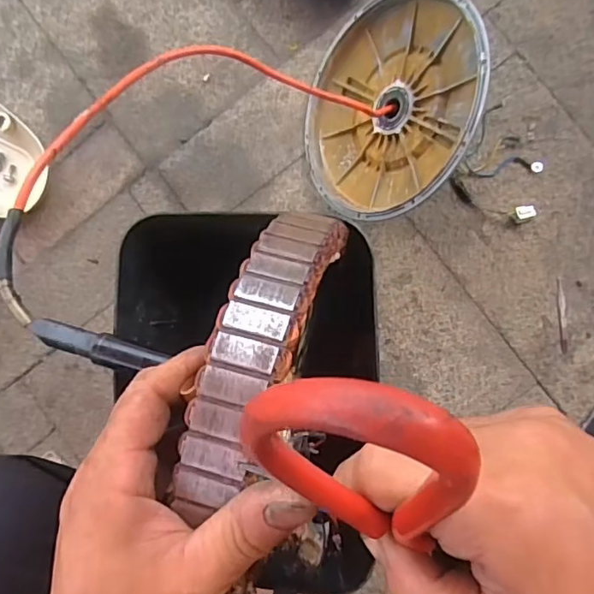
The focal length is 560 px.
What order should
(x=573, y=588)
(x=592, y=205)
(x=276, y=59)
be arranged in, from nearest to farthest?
(x=573, y=588)
(x=592, y=205)
(x=276, y=59)

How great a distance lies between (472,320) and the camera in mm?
607

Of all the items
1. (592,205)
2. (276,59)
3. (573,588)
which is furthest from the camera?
(276,59)

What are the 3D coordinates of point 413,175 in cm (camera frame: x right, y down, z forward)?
(11.3, -11.8, 54.3)

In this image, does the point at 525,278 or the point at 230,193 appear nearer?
the point at 525,278

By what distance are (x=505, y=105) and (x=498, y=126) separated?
2.1 centimetres

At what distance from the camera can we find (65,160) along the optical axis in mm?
691

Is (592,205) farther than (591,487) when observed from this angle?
Yes

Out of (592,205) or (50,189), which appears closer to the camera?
(592,205)

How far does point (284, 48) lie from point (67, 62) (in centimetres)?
26.9

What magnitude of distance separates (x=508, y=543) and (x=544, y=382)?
19.63 inches

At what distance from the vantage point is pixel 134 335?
0.351m

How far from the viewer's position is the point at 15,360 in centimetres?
70.8

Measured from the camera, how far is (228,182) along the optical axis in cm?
65.5

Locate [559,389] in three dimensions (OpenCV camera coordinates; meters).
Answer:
(0.281, 0.099, 0.591)

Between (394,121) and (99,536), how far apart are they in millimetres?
477

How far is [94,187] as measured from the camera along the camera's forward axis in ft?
2.260

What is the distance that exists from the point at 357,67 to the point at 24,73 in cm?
41.6

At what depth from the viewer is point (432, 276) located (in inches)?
24.25

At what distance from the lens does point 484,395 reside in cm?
60.5

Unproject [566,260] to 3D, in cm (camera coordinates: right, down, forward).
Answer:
(28.6, -3.8, 59.0)

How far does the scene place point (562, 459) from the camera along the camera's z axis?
155 millimetres
